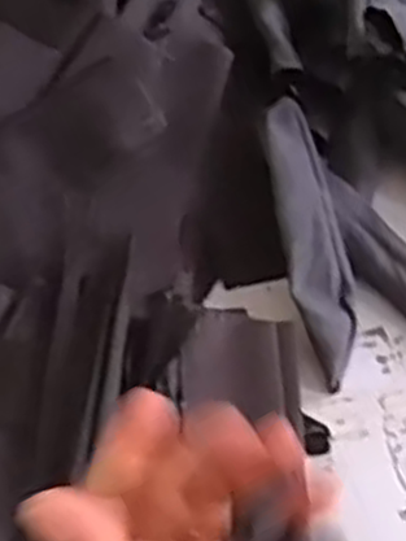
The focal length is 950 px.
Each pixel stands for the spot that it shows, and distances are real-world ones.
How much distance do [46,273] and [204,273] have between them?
0.093 meters

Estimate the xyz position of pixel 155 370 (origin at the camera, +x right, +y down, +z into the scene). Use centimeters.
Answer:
(-2.5, 5.3, 50.8)

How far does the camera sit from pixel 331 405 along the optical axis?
0.519m

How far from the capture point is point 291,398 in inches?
19.72

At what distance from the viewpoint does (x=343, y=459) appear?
1.626 ft

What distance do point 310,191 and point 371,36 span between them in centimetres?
10.1

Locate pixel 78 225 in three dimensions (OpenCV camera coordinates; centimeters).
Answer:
(-7.3, -2.7, 57.6)

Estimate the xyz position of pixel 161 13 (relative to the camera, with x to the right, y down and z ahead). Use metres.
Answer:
(-0.026, -0.168, 0.633)

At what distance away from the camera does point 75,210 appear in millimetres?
581

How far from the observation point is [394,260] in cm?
55.6

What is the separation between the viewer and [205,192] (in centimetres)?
59.5

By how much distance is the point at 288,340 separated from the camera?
526 mm

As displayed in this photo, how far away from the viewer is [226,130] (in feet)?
1.979

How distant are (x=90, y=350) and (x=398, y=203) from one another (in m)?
0.230

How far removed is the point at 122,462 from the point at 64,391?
0.147 metres

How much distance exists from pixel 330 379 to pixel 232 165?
0.156 meters

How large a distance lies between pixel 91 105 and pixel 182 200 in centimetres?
8.0

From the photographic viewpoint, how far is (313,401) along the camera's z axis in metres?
0.520
